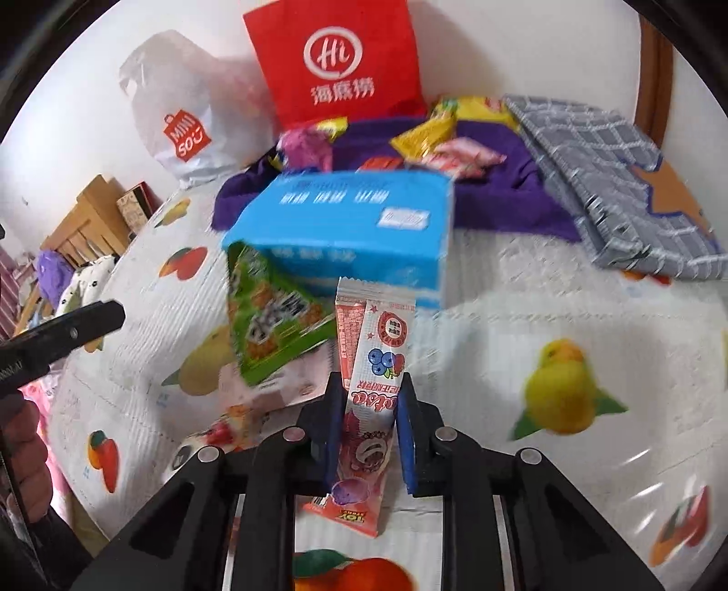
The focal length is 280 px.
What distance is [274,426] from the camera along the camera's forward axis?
14.6 cm

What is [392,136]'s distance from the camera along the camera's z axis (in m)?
0.339

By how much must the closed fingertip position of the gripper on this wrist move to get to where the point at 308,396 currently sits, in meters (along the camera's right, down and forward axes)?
(-0.034, 0.010, 0.014)

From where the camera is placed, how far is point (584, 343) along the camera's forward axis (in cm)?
14.2

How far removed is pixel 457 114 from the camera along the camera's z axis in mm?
311

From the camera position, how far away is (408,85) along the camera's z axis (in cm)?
28.5

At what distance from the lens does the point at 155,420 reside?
15.9cm

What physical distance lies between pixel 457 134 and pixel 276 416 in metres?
0.379

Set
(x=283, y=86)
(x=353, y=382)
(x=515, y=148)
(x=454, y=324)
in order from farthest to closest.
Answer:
(x=283, y=86) > (x=515, y=148) > (x=454, y=324) > (x=353, y=382)

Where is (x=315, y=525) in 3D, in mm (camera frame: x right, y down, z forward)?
(-28, 113, 113)

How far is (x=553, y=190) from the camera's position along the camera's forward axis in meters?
0.229

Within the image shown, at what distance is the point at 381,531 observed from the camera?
0.107m

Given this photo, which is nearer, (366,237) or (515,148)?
(366,237)

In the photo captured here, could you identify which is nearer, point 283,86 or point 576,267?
point 576,267

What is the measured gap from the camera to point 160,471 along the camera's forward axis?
136 millimetres

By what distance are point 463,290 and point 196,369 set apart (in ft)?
0.673

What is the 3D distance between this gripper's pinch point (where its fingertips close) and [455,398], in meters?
0.050

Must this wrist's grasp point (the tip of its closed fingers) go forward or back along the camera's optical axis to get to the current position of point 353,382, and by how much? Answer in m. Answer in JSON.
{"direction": "back", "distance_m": 0.028}

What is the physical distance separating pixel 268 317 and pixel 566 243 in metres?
0.238

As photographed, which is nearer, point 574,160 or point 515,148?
point 574,160

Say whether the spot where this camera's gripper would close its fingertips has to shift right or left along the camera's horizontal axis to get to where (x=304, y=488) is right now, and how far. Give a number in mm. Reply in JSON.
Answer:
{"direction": "left", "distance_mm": 19}

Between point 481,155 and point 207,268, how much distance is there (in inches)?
11.92

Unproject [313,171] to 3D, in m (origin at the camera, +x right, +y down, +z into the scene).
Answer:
(-0.062, -0.156, 0.285)

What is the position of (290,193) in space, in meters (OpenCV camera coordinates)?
(-0.056, -0.084, 0.185)

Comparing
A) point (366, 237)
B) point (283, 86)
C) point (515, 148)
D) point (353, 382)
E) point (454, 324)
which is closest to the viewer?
point (353, 382)

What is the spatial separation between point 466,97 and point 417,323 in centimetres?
39.4

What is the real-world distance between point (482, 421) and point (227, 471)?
0.401 ft
